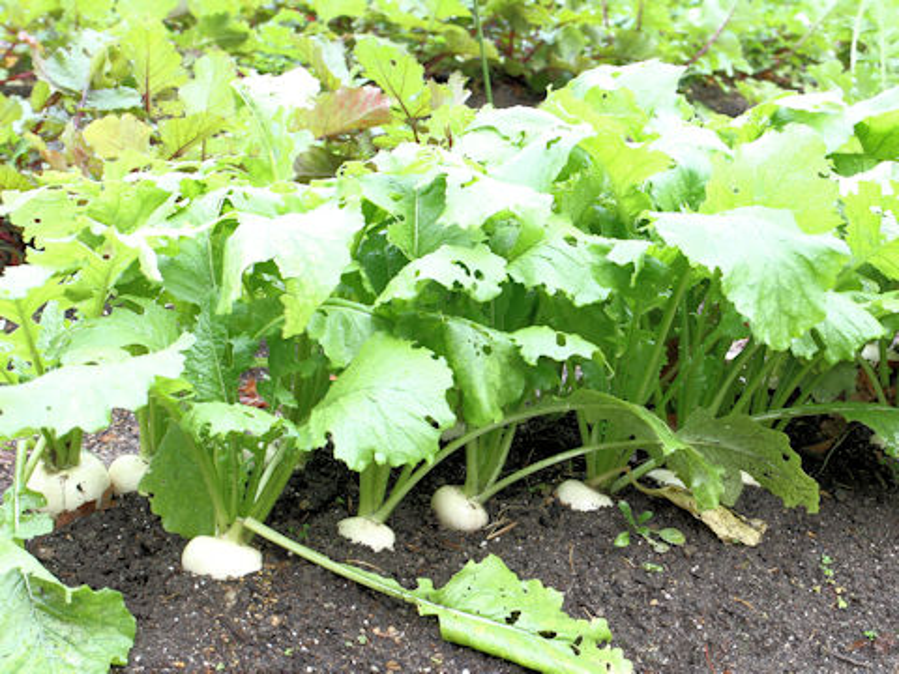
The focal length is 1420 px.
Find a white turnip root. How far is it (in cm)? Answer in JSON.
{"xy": [70, 483], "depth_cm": 127.3}
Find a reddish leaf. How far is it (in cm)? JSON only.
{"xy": [345, 111], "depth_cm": 158.7}
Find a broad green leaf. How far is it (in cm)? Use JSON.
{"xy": [763, 266], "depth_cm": 108.7}
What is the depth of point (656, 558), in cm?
131.9
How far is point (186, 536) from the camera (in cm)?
123.1
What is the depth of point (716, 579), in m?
1.307
